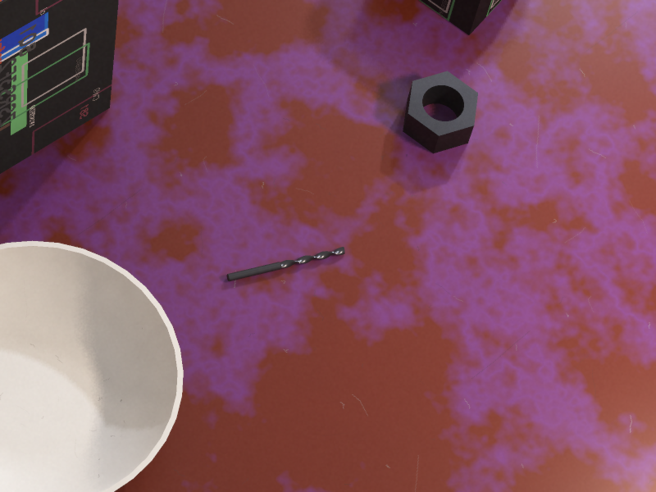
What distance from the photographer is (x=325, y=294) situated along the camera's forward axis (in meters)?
1.314

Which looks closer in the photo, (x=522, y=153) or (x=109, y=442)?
(x=109, y=442)

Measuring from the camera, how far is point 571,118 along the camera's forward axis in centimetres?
138.9

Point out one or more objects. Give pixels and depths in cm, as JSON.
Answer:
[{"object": "nut", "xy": [448, 97], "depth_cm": 137.3}]

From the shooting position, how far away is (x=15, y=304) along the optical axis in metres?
1.277

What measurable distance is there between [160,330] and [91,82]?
15.1 cm

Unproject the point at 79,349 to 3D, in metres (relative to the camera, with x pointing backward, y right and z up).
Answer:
(-1.276, -0.133, -0.056)

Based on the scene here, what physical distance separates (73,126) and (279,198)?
123 millimetres

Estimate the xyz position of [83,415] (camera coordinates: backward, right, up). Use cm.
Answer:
(-125.8, -13.0, -9.0)

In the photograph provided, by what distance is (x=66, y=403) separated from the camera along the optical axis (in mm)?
1260

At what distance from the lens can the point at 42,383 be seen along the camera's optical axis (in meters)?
1.264

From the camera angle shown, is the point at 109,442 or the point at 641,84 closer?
the point at 109,442

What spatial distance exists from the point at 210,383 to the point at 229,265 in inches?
2.87

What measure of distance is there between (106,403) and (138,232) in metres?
0.108

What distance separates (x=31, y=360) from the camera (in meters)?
1.269

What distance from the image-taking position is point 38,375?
126.6 cm

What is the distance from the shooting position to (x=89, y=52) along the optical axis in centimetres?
128.0
